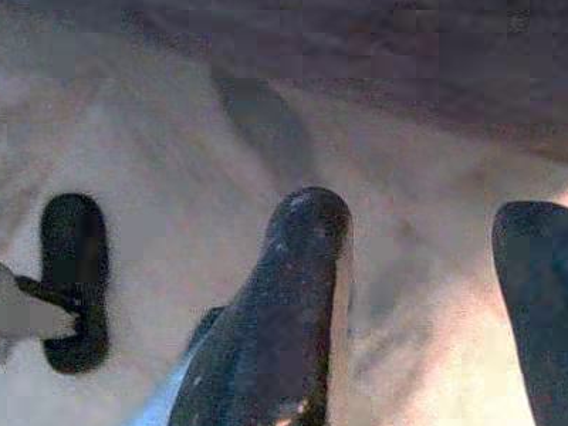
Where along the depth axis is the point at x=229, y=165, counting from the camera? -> The depth of the point at x=229, y=165 is 67.8 centimeters.
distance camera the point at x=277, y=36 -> Seen from the camera, the point at x=277, y=36 lies at a depth of 30.0 centimeters.
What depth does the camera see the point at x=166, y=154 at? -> The camera sees the point at x=166, y=154 at a depth of 68.4 centimeters.
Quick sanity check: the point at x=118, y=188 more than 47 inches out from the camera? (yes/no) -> No.
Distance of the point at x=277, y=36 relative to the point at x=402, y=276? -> A straight line from the point at x=402, y=276 to the point at x=277, y=36 would be 41.7 centimeters long.
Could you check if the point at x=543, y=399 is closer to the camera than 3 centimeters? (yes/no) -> No.
